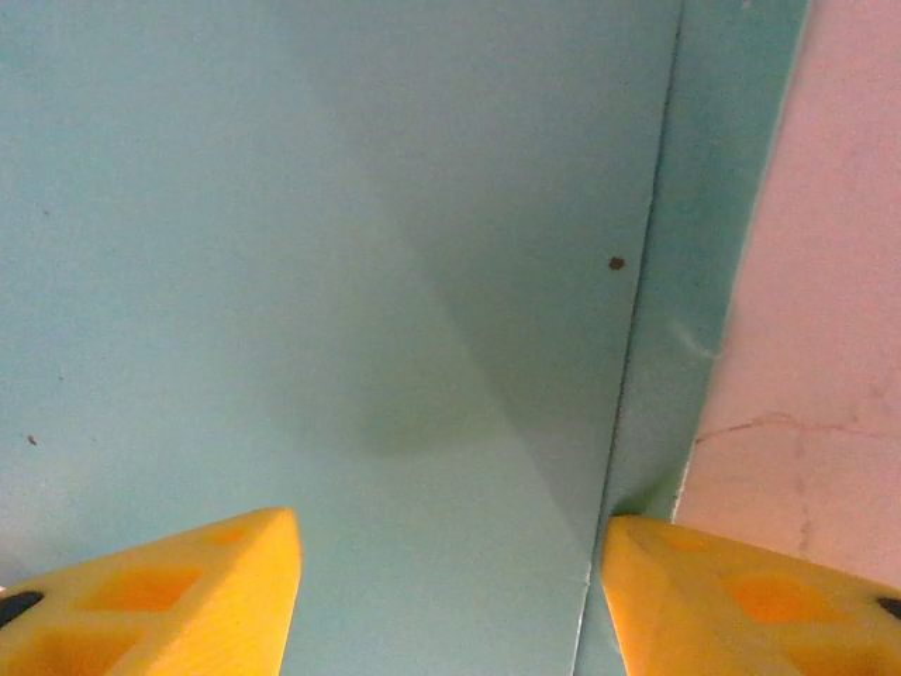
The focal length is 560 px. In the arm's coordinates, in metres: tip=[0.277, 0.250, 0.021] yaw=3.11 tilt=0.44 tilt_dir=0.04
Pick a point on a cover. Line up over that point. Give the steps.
Cover: pixel (451, 521)
Spot straight below the gripper: (471, 509)
Error right in the image ≈ -0.004 m
Error up in the image ≈ -0.005 m
Image right, in the arm's axes = (cos(yaw), sin(yaw)) = (cos(3.11), sin(3.11)) = (-1.000, 0.032)
Image up, in the arm's axes = (-sin(yaw), cos(yaw)) = (-0.032, -1.000)
Move = error right * image right + error up * image up = -0.004 * (-1.000, 0.032) + (-0.005) * (-0.032, -1.000) = (0.004, 0.005) m
Goal = tip + move = (0.277, 0.250) + (0.004, 0.005) = (0.281, 0.255) m
Length of the move = sqrt(0.004^2 + 0.005^2) = 0.006 m
Already lined up (within 0.02 m)? 0.006 < 0.02, so yes
